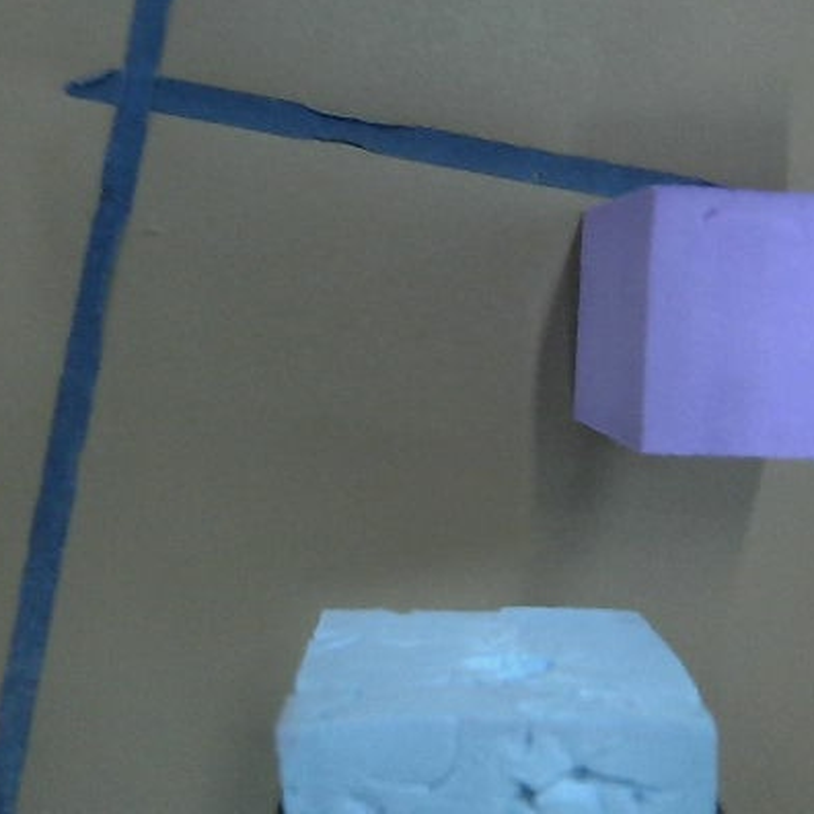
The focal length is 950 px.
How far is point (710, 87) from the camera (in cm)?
27.1
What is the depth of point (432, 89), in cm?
26.4
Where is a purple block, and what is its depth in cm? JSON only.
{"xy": [743, 321], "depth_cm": 21.1}
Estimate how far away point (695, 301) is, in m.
0.210
